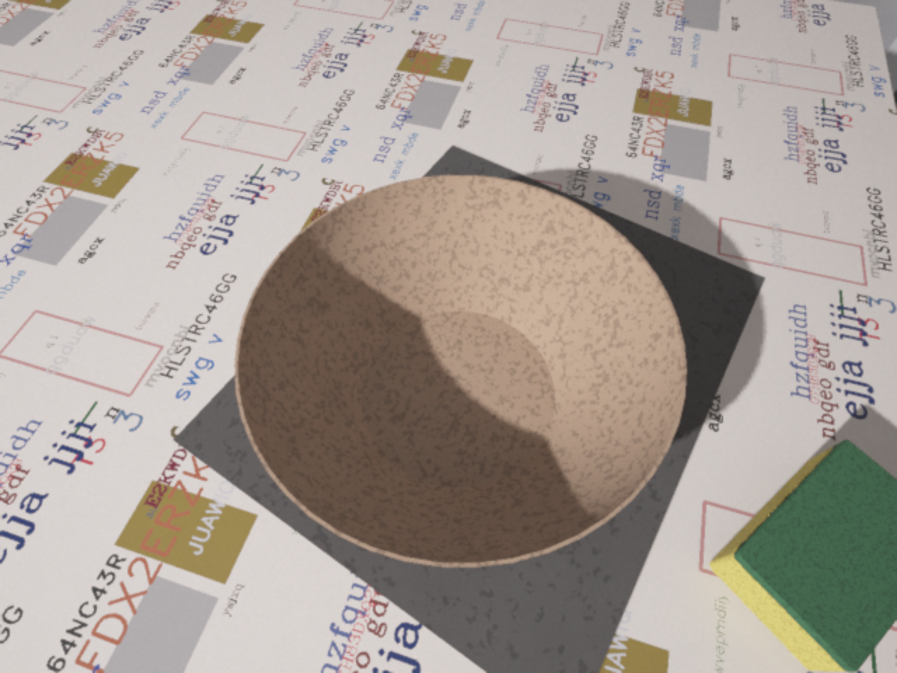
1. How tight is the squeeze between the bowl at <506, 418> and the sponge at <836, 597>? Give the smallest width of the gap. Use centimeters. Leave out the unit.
6.6
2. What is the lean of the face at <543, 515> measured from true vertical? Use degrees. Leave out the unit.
36
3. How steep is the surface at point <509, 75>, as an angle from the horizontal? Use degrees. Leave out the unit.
0
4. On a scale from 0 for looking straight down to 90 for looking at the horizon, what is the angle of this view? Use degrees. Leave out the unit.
31
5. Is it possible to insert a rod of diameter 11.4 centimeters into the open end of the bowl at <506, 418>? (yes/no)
yes
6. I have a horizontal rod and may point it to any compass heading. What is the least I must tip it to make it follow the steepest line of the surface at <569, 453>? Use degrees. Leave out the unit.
48
